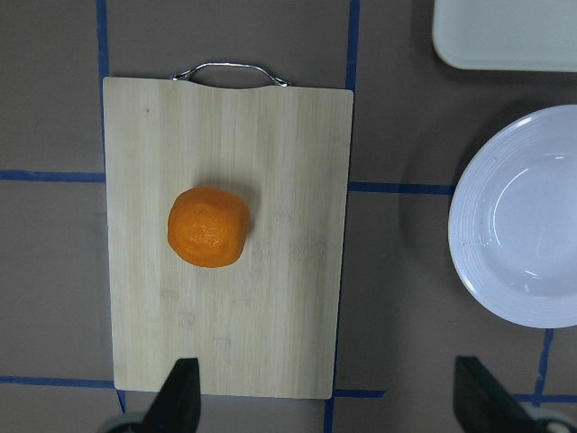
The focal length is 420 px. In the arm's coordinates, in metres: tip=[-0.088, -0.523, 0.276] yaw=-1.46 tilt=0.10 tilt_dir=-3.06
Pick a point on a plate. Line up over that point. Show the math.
Plate: pixel (514, 205)
Spot straight below the gripper: (303, 219)
Offset right in the image ~ 0.216 m
Offset up in the image ~ 0.011 m
Image right, in the arm's axes = (cos(yaw), sin(yaw)) = (cos(-1.46), sin(-1.46)) = (0.111, -0.994)
Image up, in the arm's axes = (-sin(yaw), cos(yaw)) = (0.994, 0.111)
Move = offset right * image right + offset up * image up = 0.216 * (0.111, -0.994) + 0.011 * (0.994, 0.111) = (0.035, -0.213) m
Goal = tip + move = (-0.088, -0.523) + (0.035, -0.213) = (-0.053, -0.736) m
Distance to move = sqrt(0.035**2 + (-0.213)**2) = 0.216 m
Already lined up (within 0.02 m)? 0.216 >= 0.02, so no
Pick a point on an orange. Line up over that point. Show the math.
Orange: pixel (209, 218)
Spot straight below the gripper: (303, 219)
Offset right in the image ~ -0.084 m
Offset up in the image ~ 0.015 m
Image right, in the arm's axes = (cos(yaw), sin(yaw)) = (cos(-1.46), sin(-1.46)) = (0.111, -0.994)
Image up, in the arm's axes = (-sin(yaw), cos(yaw)) = (0.994, 0.111)
Move = offset right * image right + offset up * image up = -0.084 * (0.111, -0.994) + 0.015 * (0.994, 0.111) = (0.006, 0.085) m
Goal = tip + move = (-0.088, -0.523) + (0.006, 0.085) = (-0.082, -0.438) m
Distance to move = sqrt(0.006**2 + 0.085**2) = 0.085 m
Already lined up (within 0.02 m)? 0.085 >= 0.02, so no
